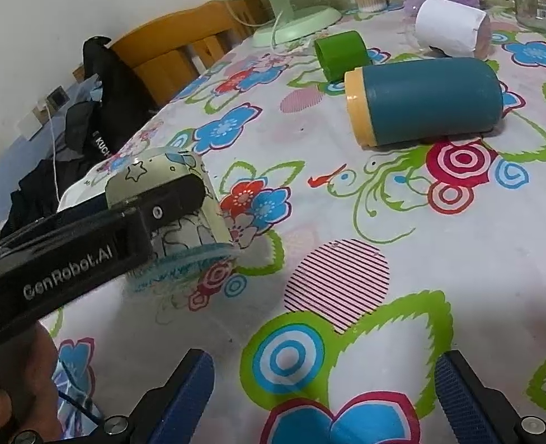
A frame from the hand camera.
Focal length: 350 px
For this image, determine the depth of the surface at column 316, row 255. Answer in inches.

Roughly 8.0 inches

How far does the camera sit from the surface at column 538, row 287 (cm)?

Roughly 13.1 centimetres

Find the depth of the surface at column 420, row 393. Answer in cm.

Roughly 12.7 centimetres

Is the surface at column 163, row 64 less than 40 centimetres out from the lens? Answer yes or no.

No

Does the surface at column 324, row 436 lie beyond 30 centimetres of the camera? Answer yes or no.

No

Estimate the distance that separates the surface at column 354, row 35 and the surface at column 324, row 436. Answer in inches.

Roughly 14.0 inches

